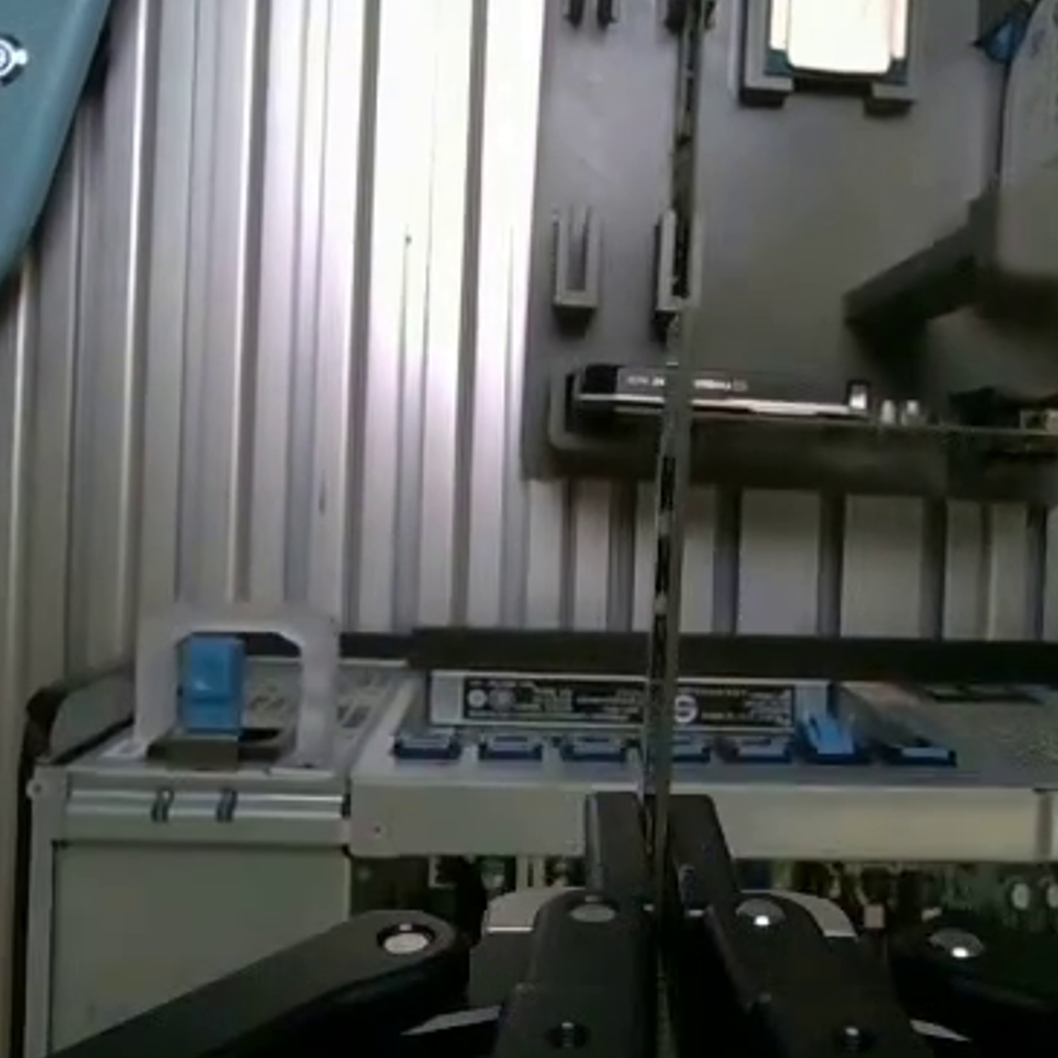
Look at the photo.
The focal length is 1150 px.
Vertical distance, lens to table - 42.5 cm
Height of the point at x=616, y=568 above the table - 0.0 cm
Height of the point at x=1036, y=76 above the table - 4.0 cm
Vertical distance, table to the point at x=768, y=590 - 0.0 cm
